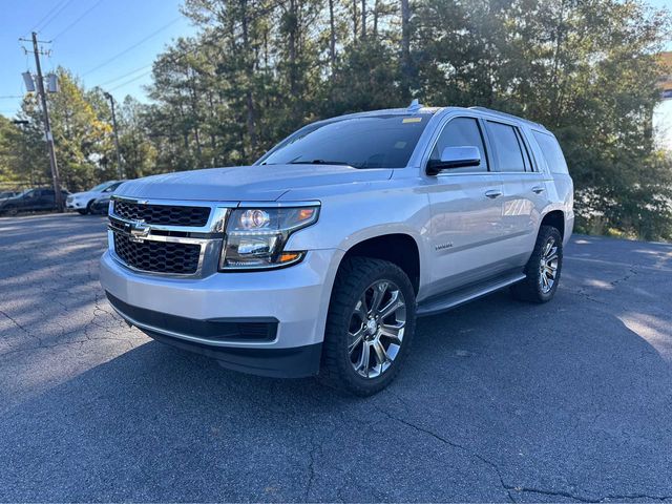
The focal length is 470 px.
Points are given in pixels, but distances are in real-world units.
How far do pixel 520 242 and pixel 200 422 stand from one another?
3.46 meters

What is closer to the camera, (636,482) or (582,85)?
(636,482)

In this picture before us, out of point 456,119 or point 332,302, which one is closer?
point 332,302

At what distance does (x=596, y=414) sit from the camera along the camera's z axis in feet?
9.61

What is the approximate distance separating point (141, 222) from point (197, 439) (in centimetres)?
133

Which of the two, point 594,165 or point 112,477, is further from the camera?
point 594,165

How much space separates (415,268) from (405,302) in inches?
12.3

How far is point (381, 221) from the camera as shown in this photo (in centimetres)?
300

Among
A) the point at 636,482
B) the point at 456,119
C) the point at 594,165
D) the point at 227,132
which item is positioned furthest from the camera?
the point at 227,132

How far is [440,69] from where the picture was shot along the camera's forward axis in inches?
670

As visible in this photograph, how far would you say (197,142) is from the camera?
4297 cm

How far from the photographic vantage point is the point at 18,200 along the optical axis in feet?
90.1

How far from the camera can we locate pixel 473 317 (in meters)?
4.85

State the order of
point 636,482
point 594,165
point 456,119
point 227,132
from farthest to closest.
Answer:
1. point 227,132
2. point 594,165
3. point 456,119
4. point 636,482

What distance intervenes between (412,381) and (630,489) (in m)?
1.43

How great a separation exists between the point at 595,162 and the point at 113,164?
44.7 meters

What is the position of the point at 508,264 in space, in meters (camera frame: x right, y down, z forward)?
(1.70, 0.12, 4.66)

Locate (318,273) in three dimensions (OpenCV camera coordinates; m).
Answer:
(-0.10, 0.12, 2.60)

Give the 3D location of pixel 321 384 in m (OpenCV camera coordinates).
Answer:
(-0.10, 0.90, 3.21)

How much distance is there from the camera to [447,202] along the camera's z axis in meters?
3.59

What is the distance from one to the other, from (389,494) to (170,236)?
1785 millimetres

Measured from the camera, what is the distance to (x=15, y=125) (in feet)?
135

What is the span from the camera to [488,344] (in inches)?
160
